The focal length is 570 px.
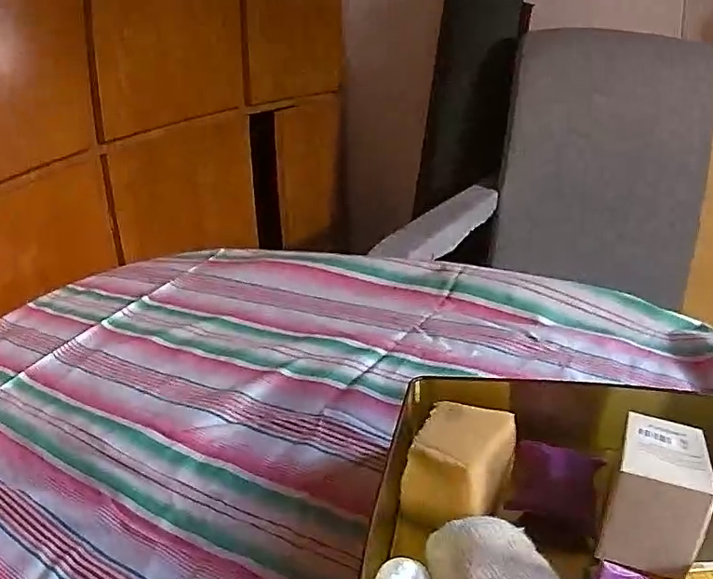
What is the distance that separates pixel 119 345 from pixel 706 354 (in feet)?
1.819

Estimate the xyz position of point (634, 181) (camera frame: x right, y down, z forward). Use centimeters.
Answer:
(46.9, -21.1, 90.8)

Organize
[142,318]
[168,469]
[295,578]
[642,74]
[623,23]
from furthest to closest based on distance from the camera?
[623,23], [642,74], [142,318], [168,469], [295,578]

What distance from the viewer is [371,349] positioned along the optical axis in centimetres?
48.9

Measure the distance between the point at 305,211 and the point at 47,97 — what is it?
690mm

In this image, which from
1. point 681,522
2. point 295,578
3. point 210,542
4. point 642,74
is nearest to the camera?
point 681,522

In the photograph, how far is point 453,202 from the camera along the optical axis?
3.188 ft

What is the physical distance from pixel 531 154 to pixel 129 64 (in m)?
0.709

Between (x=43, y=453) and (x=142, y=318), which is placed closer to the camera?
(x=43, y=453)

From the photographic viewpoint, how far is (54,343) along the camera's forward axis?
0.564 meters

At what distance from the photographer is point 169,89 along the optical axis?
3.055ft

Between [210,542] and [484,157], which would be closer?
[210,542]

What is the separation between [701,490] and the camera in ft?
0.687

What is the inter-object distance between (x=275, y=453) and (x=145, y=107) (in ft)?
2.420

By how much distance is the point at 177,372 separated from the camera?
483mm

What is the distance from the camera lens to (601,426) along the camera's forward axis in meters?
0.340

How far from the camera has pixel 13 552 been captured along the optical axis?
292 mm

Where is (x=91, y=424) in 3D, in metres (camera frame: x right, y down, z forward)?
(-0.214, 0.096, 0.416)

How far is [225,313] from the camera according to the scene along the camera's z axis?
1.916ft

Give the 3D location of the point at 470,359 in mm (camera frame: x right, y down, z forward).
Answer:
(94, 57, 465)

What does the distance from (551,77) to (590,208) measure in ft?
0.851

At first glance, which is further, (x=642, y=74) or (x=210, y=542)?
(x=642, y=74)

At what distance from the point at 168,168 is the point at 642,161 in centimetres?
81.4
